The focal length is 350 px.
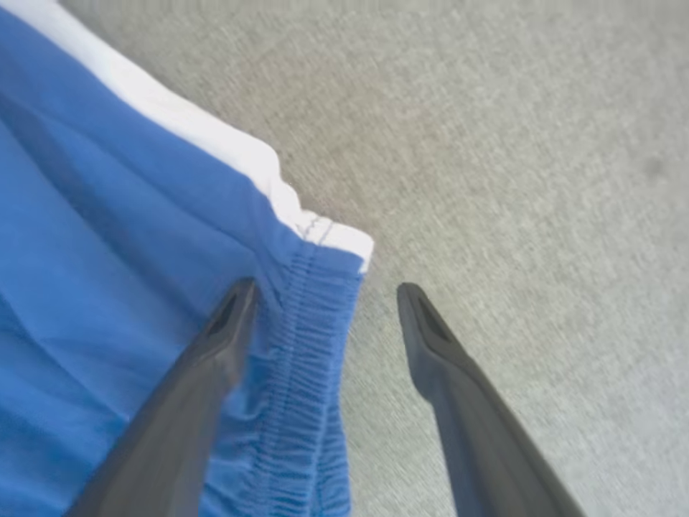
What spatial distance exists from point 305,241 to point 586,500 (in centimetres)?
17.8

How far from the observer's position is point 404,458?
143 mm

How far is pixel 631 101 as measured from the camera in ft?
0.427

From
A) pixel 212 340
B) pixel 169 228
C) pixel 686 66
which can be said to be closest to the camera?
pixel 212 340

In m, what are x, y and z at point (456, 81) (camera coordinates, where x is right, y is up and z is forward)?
(0.035, 0.056, 0.114)

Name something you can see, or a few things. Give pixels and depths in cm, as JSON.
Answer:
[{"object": "gathered waistband", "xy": [298, 359], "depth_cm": 10.5}]

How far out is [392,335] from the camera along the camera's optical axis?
129 millimetres

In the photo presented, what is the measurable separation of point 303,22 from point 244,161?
44 millimetres

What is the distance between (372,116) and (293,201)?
36mm

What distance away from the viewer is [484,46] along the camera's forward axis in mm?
114

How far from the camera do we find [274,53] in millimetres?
101

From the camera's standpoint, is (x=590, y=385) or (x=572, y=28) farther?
(x=590, y=385)

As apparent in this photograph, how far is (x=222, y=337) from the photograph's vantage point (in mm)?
83

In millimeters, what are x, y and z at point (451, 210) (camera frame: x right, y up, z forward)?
(36, 16, 123)

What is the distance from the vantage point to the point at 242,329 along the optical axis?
0.089 metres

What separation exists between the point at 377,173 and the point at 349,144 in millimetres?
13

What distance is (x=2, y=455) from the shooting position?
0.315 ft

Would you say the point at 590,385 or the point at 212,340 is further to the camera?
the point at 590,385
